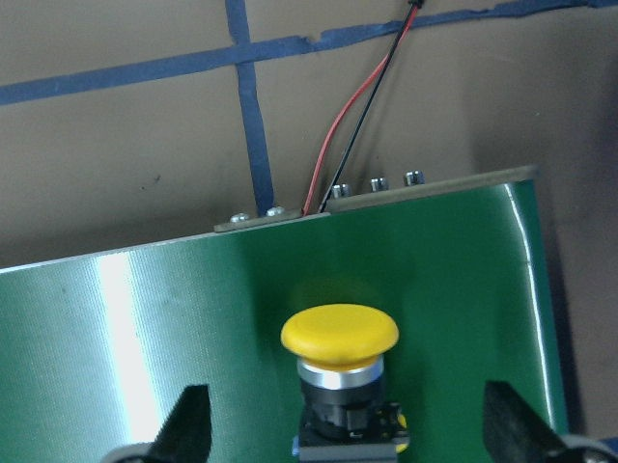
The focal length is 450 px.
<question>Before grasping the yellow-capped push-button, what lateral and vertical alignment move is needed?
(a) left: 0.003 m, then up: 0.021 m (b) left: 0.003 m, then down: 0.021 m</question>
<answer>(a)</answer>
